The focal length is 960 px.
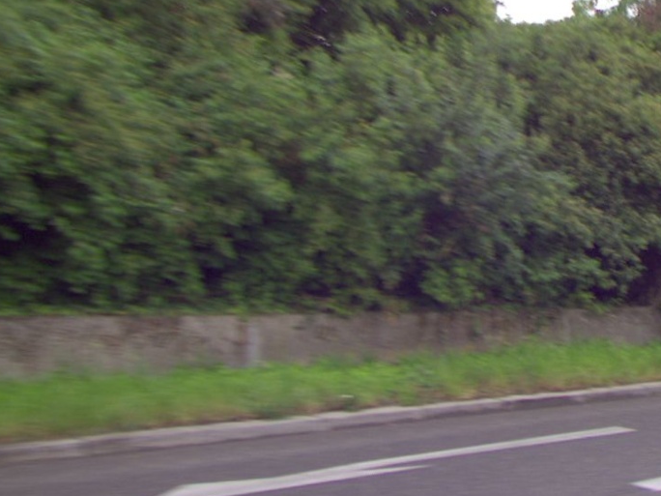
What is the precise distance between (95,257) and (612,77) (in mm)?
8291

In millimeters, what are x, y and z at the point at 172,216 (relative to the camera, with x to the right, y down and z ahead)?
(-1634, -321, 10484)

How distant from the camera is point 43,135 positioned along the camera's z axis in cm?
975

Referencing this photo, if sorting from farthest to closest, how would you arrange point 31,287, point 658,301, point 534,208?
point 658,301, point 534,208, point 31,287

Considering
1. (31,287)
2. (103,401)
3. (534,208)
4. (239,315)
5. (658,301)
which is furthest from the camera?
(658,301)

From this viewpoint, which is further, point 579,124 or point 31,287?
point 579,124

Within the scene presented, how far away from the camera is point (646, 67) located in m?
15.9

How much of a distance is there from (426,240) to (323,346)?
1.91 meters

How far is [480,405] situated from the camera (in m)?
9.79

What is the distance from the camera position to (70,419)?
7958 mm

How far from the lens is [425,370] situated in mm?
10621

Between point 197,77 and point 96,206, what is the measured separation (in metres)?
2.82

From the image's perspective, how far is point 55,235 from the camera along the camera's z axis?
1036 cm

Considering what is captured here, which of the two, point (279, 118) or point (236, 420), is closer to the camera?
point (236, 420)

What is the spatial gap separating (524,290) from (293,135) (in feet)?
12.8

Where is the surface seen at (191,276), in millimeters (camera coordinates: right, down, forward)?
(-1697, 349, 12413)

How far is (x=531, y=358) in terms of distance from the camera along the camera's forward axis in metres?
11.0

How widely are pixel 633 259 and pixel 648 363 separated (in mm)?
4163

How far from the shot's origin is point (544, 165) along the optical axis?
46.3 ft

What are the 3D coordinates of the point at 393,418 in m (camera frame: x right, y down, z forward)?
(0.63, 1.57, 9.19)

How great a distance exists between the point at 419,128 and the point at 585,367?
3432 mm

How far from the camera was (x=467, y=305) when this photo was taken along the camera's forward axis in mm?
12632
